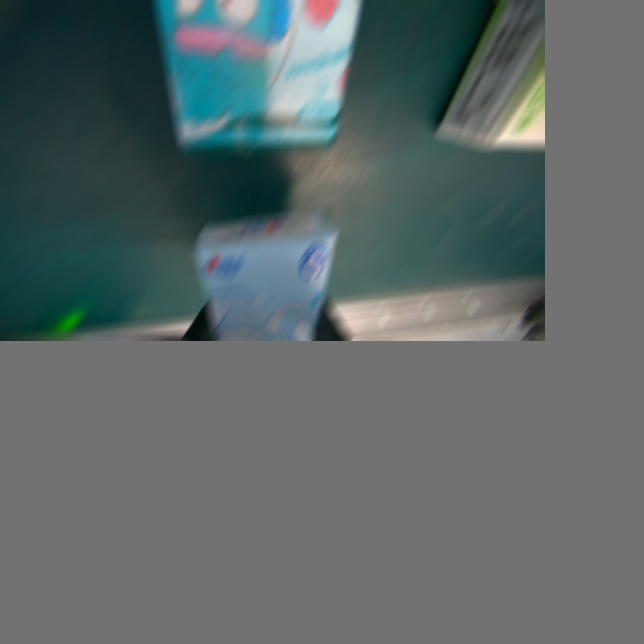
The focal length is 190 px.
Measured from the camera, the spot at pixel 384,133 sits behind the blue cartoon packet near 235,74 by 44 mm.
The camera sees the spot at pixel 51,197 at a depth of 85 mm.
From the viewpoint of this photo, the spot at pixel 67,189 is 84 mm away.
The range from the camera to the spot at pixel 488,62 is 71 mm.
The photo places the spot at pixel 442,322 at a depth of 220 mm.
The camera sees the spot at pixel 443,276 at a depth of 171 mm.
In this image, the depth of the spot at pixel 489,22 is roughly 74 mm.
